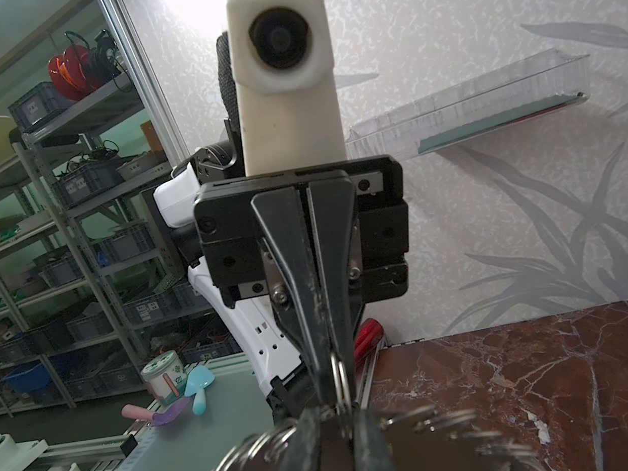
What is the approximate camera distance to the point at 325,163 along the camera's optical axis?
0.175 m

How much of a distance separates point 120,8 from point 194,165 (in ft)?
2.059

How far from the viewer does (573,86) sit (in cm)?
45.0

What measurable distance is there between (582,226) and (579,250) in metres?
0.043

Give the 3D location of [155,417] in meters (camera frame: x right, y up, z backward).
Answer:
(-0.342, -0.369, -0.768)

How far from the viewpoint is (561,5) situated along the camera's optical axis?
1.667ft

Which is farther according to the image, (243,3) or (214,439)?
(214,439)

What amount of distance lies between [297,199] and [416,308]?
65.1 centimetres

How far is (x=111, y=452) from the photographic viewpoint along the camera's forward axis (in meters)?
0.730

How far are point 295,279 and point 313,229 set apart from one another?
0.028 m

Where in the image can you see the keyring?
(447,453)

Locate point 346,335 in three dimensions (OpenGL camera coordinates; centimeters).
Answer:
(1.0, -2.9, -10.6)

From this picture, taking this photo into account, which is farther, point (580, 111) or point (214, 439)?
point (214, 439)

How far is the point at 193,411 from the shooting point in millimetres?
731

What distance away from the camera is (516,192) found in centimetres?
60.5

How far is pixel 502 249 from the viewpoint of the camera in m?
0.643

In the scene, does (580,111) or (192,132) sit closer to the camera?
(580,111)

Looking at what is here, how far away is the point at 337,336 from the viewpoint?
0.346ft
